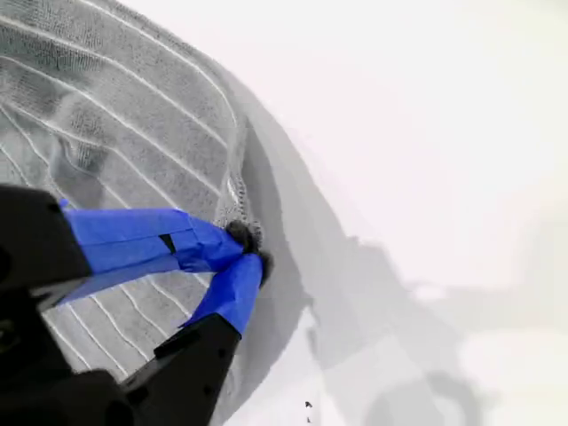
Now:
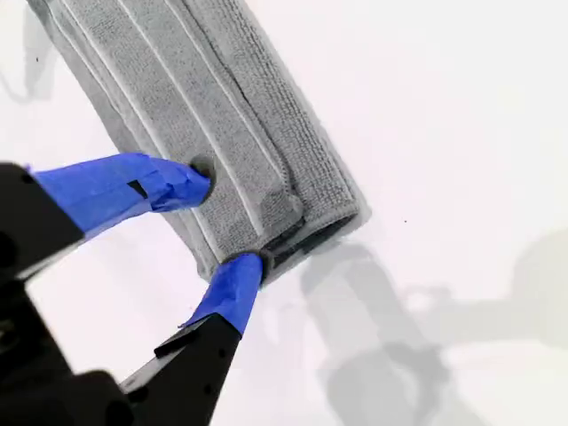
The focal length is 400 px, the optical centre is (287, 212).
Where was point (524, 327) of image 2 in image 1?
out of view
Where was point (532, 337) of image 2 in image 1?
out of view
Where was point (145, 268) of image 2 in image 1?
out of view
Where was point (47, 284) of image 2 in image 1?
out of view
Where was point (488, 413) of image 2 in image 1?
out of view
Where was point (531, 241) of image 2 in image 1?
out of view
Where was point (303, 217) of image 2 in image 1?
out of view
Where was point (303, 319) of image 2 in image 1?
out of view
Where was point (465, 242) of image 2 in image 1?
out of view
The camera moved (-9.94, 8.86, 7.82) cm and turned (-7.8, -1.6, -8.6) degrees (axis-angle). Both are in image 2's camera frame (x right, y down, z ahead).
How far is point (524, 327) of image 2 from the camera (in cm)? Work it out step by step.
Match in image 1: out of view, so can't triangulate
Depth by eye: about 15.8 cm
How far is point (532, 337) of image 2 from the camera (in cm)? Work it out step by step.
Match in image 1: out of view, so can't triangulate
Depth by eye: about 15.7 cm
